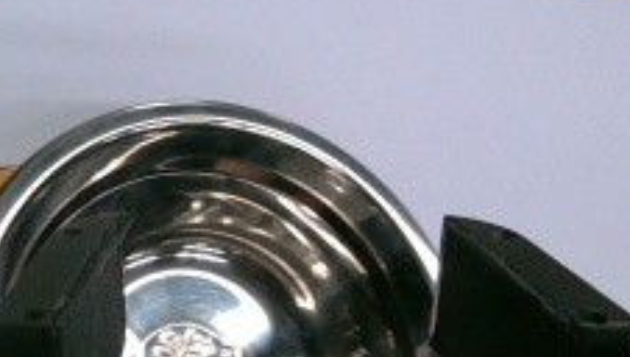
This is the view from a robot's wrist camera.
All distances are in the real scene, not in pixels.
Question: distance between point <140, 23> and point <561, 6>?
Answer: 10.3 inches.

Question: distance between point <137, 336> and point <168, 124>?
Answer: 2.6 inches.

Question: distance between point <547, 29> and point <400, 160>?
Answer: 6.2 inches.

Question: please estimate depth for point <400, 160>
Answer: 10.7 inches.

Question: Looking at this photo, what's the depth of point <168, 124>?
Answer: 6.6 inches.

